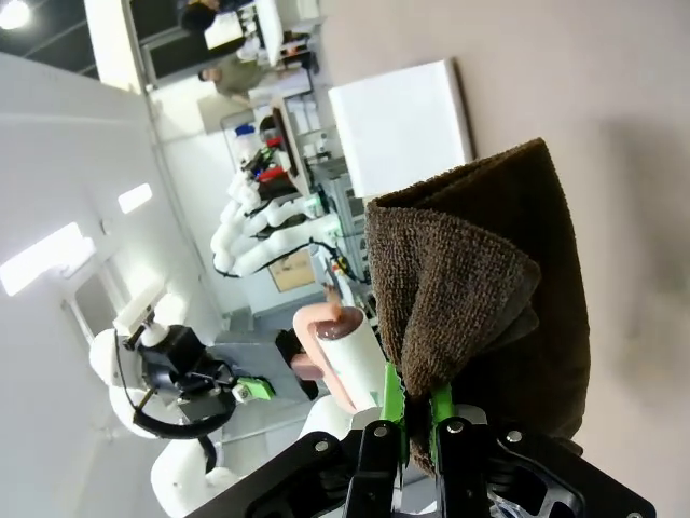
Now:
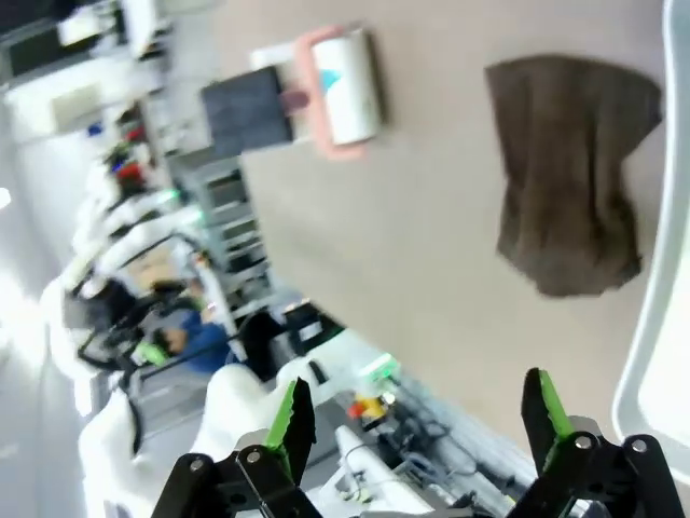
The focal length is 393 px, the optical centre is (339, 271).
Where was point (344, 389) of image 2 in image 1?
hidden
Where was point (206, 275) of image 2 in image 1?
[342, 282]
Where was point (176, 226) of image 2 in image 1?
[315, 233]
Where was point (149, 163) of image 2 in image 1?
[290, 170]
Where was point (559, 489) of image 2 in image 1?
on the gripper
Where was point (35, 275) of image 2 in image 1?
[177, 265]
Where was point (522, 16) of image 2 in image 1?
[628, 46]
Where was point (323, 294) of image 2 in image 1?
hidden
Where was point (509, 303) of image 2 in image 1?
[598, 419]
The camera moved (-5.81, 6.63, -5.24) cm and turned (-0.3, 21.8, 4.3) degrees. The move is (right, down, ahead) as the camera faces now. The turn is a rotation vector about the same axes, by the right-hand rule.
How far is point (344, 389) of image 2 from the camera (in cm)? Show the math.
In image 1: hidden, so can't triangulate
Depth: about 81.7 cm
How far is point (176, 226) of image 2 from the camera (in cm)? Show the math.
In image 1: (315, 233)
Lens distortion: too large to triangulate
Depth: about 196.1 cm
